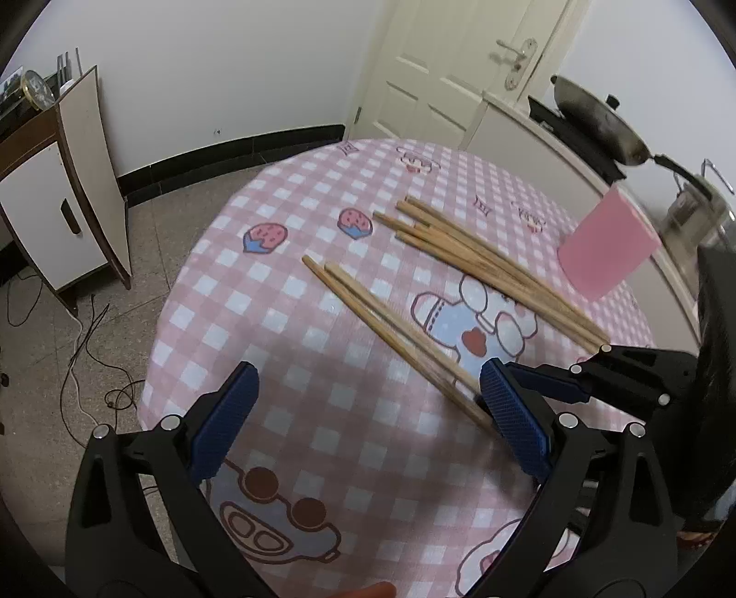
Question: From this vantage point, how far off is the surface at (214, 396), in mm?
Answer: About 81 millimeters from the camera.

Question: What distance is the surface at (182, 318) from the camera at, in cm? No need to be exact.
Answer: It's roughly 13 centimeters from the lens.

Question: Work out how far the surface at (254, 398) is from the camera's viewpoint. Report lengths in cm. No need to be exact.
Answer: Looks like 10 centimeters.

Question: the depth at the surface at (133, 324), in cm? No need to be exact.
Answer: It's about 70 centimeters away.

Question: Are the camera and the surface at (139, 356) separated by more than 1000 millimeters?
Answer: No

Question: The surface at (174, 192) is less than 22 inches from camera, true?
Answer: No

